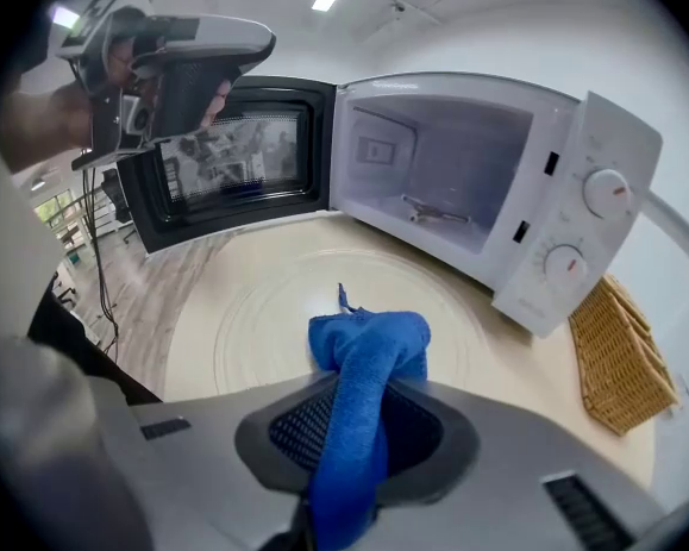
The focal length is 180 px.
In this image, the depth of the spot at (x=413, y=305) is roughly 0.189m.
Between the spot at (x=381, y=223) and the spot at (x=502, y=277), the one more in the foreground is the spot at (x=502, y=277).
As the crow flies, the spot at (x=226, y=362) to the spot at (x=502, y=277) is 0.305m.
The distance of the spot at (x=270, y=370) from the spot at (x=413, y=305) is about 0.155m.
The camera is separated from the spot at (x=464, y=207) by 0.376m.
The spot at (x=508, y=174) is at a depth of 0.272m.
